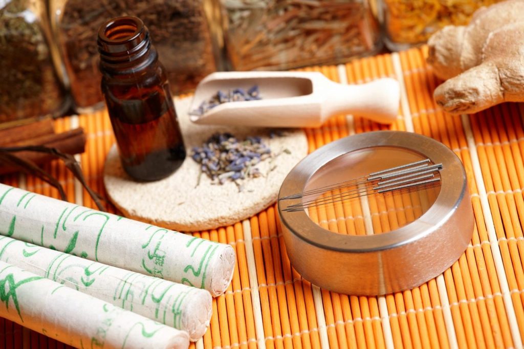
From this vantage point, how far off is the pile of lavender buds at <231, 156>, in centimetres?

About 38.6 cm

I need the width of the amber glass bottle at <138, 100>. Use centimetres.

About 2.4 cm

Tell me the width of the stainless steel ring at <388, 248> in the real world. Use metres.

About 0.063 m

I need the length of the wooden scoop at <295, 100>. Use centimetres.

About 8.0 cm

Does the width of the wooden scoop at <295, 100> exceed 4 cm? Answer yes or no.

No

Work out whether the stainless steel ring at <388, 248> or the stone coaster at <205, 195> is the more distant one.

The stone coaster

